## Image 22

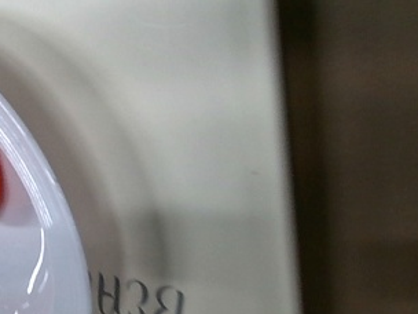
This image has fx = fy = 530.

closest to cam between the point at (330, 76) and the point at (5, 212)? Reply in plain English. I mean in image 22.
I'd say the point at (330, 76).
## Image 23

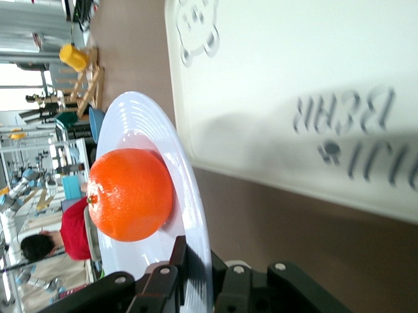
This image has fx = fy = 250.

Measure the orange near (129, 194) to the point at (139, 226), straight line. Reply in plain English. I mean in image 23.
Looks like 2.6 centimeters.
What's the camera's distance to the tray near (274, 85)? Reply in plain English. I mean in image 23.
Close to 25.0 centimeters.
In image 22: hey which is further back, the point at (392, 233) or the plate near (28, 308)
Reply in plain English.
The plate near (28, 308), I'd say.
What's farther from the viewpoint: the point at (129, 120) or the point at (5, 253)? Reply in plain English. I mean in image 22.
the point at (5, 253)
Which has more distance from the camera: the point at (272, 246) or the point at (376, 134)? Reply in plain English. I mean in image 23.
The farther one is the point at (272, 246).
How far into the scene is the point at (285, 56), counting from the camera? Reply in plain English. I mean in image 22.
It's about 19.3 centimeters away.
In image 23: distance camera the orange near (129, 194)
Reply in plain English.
It's 17.9 centimeters away.
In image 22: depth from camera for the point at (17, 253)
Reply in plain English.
It's 31.4 centimeters away.
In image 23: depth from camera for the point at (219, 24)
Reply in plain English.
That's 30.6 centimeters.
